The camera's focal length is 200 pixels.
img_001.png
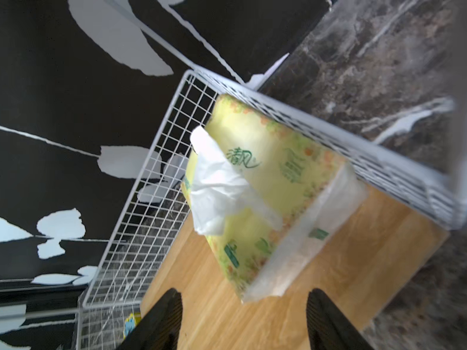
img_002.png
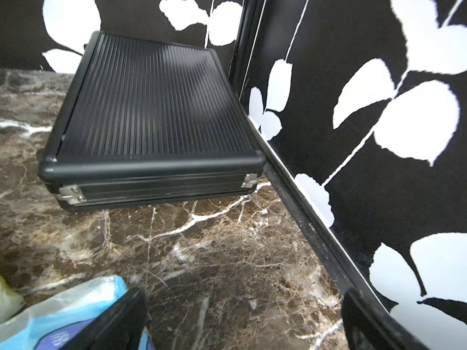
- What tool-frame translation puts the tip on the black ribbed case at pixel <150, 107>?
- Go 10.8 cm to the left, 5.7 cm up and 18.1 cm forward.
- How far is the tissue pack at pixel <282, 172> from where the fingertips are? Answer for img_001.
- Something like 6.2 cm.
